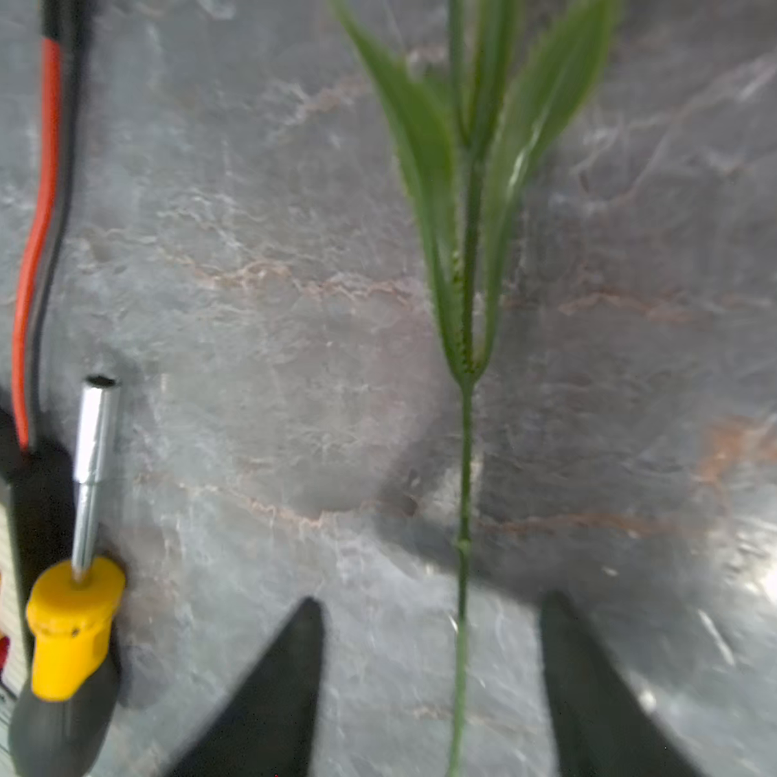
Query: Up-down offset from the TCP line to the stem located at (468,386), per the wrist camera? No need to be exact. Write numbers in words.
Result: up: five centimetres
